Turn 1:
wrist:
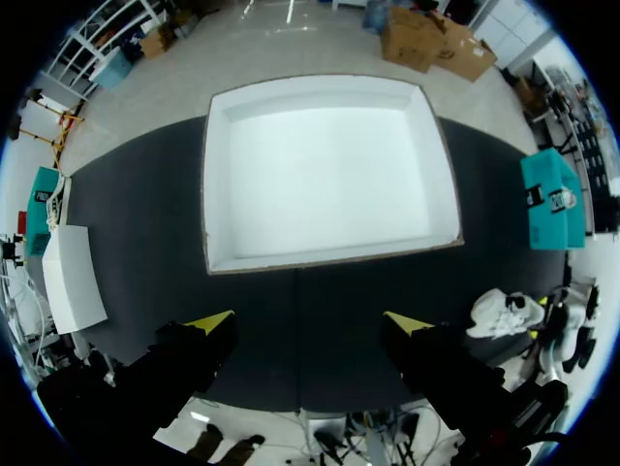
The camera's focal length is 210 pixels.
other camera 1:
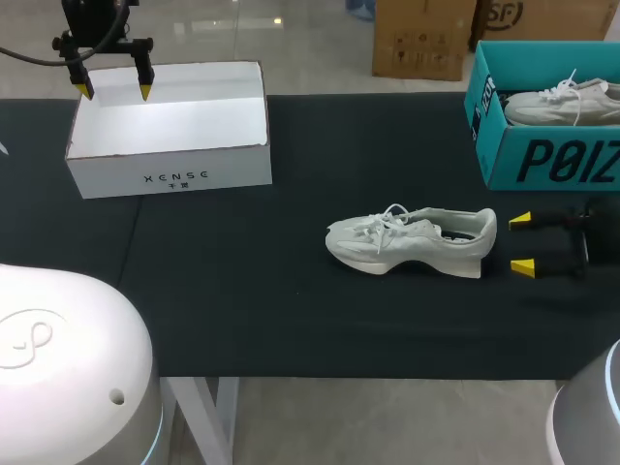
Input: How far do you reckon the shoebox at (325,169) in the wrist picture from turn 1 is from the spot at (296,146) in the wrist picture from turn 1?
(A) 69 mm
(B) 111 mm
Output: A
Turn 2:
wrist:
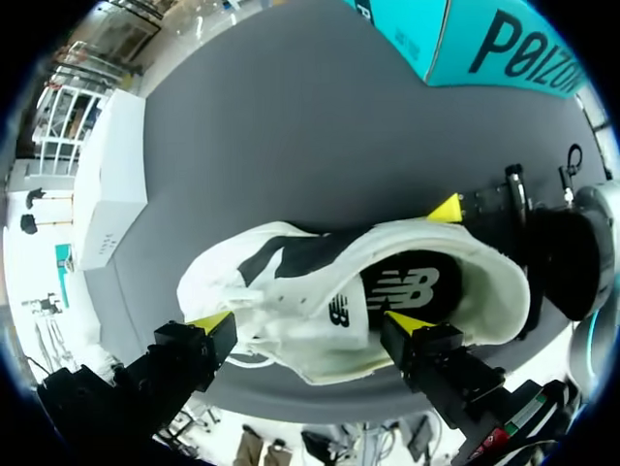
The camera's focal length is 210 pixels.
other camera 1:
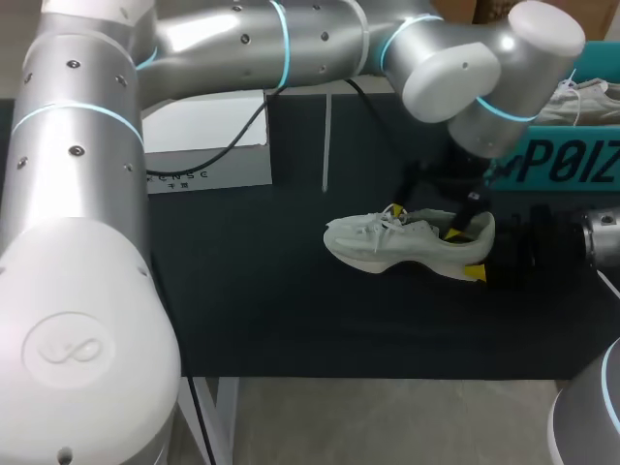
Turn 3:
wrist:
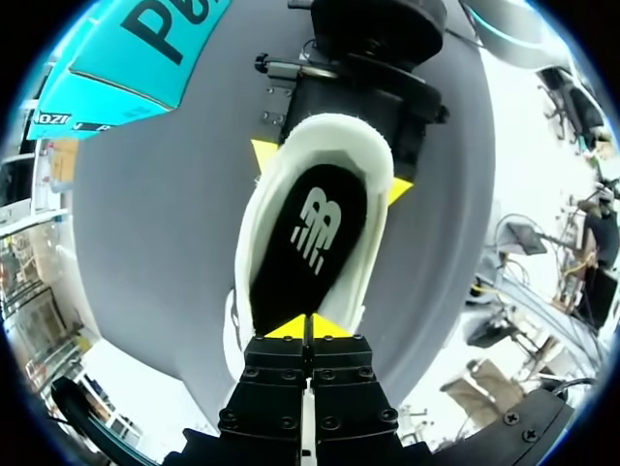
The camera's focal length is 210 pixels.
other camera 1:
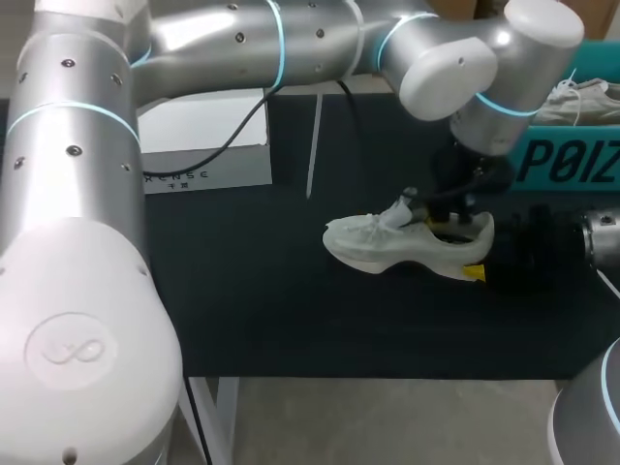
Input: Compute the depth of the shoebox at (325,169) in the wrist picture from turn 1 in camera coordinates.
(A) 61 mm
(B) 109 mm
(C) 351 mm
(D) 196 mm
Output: C
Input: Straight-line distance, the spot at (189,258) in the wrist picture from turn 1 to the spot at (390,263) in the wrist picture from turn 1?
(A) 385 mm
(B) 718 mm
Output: A
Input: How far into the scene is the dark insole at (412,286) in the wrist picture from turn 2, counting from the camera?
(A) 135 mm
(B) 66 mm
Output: A
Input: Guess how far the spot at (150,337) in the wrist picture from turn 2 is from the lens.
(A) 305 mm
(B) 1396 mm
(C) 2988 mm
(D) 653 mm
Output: A
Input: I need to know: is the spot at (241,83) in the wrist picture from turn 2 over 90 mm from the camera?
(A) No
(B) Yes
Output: B
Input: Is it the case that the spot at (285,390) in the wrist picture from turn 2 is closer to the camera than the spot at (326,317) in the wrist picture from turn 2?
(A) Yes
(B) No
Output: B
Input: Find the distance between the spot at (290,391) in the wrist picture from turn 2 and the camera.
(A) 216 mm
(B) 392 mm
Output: A
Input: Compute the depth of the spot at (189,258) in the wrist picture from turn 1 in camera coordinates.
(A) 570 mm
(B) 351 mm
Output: B
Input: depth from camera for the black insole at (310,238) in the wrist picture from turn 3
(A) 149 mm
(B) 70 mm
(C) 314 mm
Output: A
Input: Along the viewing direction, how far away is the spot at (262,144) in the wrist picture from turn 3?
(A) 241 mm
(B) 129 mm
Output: B
